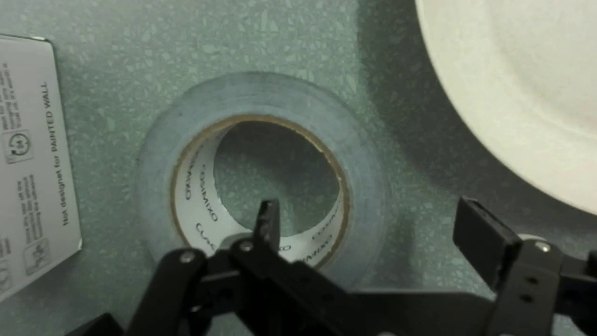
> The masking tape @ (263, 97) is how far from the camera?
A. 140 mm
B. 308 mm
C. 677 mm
A
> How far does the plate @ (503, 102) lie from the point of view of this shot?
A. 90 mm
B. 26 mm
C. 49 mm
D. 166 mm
D
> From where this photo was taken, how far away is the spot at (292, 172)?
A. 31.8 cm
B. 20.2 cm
B
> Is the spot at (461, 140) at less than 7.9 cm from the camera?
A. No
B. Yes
A
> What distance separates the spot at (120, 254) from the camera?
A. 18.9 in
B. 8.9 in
B
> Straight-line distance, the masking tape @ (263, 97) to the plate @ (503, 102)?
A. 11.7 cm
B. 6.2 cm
A
